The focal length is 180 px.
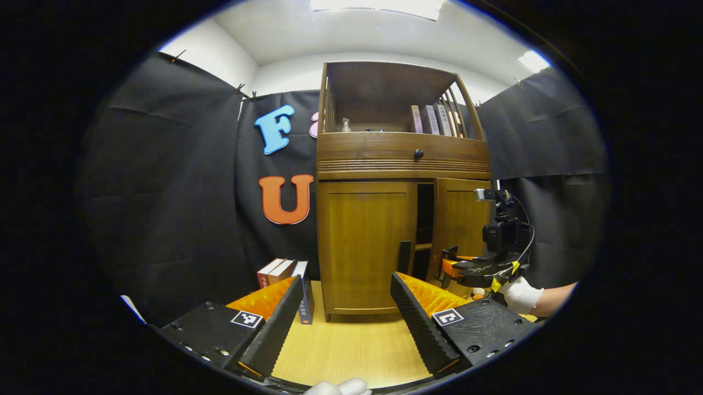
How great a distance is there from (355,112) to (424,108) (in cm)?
33.9

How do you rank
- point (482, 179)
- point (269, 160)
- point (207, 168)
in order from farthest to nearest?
point (269, 160) > point (207, 168) > point (482, 179)

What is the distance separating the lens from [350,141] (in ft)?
1.453

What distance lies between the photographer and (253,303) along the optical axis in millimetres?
85

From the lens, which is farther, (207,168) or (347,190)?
(207,168)

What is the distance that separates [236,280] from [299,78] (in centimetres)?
153.3

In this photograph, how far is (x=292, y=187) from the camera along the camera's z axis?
0.903 meters

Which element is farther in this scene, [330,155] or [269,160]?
[269,160]

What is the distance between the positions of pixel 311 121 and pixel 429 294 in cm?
103.3

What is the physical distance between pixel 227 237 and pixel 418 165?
0.961 meters

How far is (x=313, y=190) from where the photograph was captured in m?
0.902

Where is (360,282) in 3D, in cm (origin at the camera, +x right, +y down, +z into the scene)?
(3.1, 26.9, 45.6)

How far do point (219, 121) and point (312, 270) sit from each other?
110.3 cm

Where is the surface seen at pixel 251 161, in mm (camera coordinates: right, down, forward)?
(-566, -253, 882)

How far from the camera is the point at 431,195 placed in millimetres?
447

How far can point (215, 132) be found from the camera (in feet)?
2.192

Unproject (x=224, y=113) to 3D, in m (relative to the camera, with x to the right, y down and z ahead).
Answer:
(-0.716, -0.564, 0.703)

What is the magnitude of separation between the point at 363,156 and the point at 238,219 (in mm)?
866

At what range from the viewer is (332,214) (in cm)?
45.0

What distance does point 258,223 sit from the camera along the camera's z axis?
2.945ft

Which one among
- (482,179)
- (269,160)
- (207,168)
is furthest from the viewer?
(269,160)

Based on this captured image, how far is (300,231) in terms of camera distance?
0.908 meters
